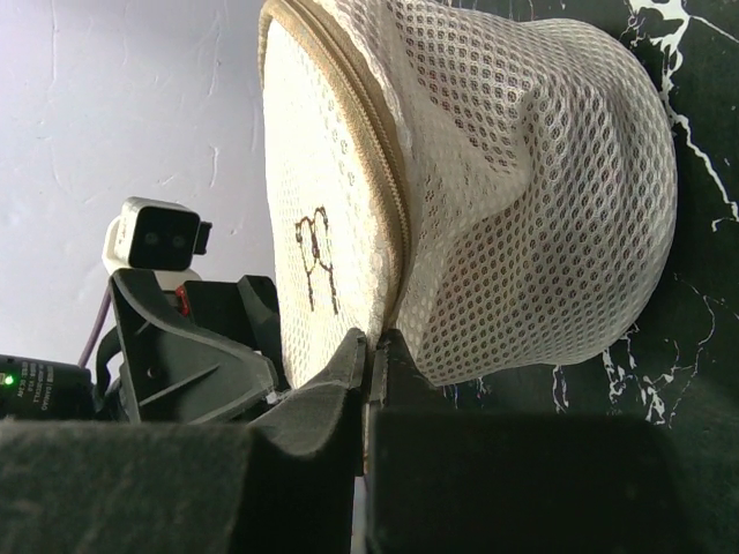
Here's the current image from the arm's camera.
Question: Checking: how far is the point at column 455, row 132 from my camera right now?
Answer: 14.2 cm

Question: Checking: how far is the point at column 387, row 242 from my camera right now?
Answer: 12.6 cm

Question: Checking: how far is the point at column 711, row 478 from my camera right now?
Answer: 17.1 cm

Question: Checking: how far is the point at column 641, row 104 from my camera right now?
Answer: 16.4 cm

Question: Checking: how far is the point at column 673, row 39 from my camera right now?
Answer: 17.3 cm

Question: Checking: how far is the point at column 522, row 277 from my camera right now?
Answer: 15.9 cm

